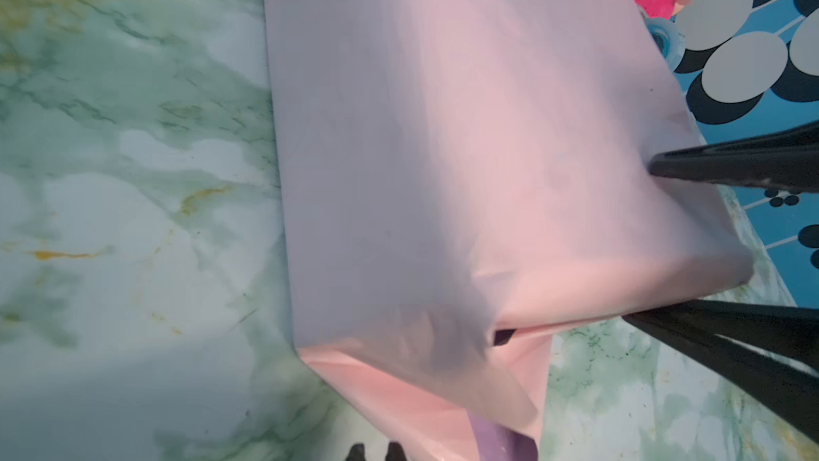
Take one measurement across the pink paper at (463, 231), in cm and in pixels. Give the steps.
Actual size ≈ 14.4 cm
Endpoints: (287, 248), (724, 208)
Size in pixels = √((724 − 287)² + (248 − 208)²) = 439 px
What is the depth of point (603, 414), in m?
0.179
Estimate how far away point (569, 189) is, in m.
0.077
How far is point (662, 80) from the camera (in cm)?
13.7
